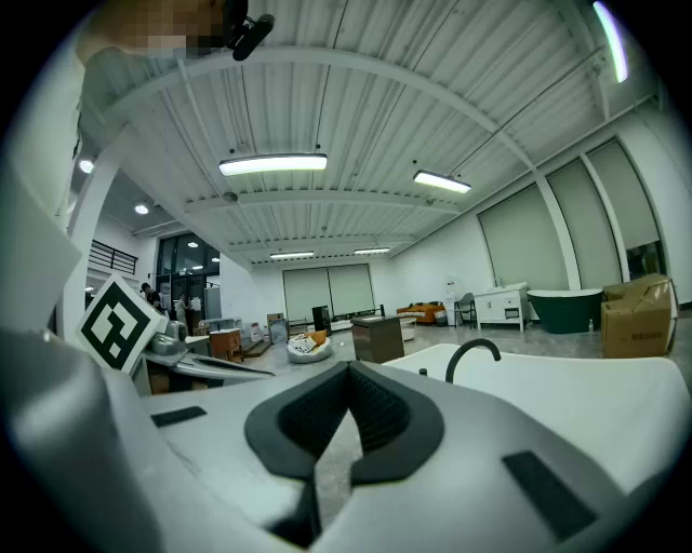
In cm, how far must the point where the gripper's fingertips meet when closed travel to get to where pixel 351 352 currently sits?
346.3

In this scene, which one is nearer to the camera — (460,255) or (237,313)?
(460,255)

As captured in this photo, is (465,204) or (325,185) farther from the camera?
(465,204)

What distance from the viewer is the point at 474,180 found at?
2495mm

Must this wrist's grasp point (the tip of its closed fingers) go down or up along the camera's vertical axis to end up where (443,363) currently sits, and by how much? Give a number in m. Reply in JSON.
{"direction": "down", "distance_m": 0.590}

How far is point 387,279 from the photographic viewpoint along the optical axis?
250.72 inches

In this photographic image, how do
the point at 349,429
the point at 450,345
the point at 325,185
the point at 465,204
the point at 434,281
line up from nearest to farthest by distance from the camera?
the point at 349,429
the point at 450,345
the point at 325,185
the point at 465,204
the point at 434,281

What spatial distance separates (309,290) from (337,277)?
3.749 feet

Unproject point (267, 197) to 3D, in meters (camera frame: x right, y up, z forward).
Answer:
(-1.297, 1.321, 2.307)

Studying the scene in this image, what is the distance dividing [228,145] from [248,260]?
4.313 meters

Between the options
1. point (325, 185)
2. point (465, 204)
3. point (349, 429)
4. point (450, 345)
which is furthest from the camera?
point (465, 204)

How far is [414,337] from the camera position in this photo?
3561 millimetres

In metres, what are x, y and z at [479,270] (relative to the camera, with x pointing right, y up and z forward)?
(3.136, 0.212, 3.313)

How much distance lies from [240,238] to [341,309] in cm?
400.6

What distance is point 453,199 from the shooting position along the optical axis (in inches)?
125.41

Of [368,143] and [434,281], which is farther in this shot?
[434,281]

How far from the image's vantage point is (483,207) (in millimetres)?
2995

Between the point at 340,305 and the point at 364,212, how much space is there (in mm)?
3574

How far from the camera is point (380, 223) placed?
158.85 inches

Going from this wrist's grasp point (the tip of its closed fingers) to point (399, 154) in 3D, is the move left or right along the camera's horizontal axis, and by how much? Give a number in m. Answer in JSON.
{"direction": "right", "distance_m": 0.734}

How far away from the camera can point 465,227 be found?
356.1 cm

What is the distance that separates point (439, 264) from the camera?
4.500m

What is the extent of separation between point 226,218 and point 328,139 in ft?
8.235

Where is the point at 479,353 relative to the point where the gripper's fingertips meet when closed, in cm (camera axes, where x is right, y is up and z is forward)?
(89.8, -45.4, 77.6)

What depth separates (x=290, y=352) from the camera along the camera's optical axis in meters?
2.977

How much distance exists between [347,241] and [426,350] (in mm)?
3827

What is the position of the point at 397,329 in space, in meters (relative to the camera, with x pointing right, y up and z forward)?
(0.650, -0.677, 2.085)
